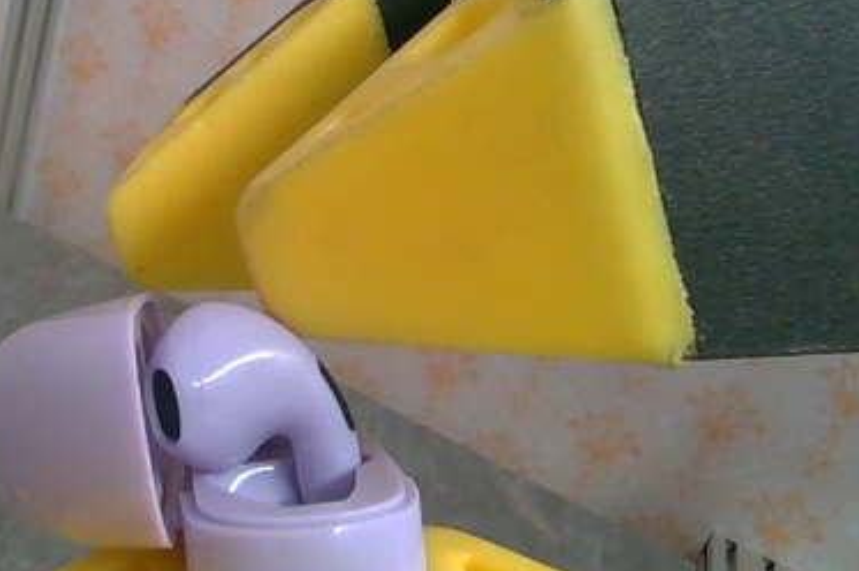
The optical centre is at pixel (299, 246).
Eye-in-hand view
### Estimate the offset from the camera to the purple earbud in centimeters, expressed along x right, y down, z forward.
[-0.4, 1.3, 7.6]

